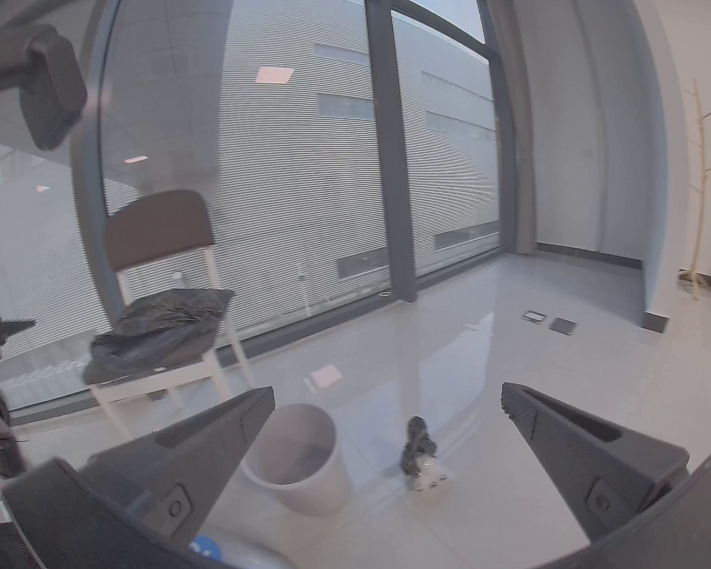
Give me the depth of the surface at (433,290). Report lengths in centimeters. 162.8 centimeters
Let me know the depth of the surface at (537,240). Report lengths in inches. 77.9 inches
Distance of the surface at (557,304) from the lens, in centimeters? 112.9 centimeters
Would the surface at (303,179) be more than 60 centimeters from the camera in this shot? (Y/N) Y
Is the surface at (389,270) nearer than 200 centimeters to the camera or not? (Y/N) Y
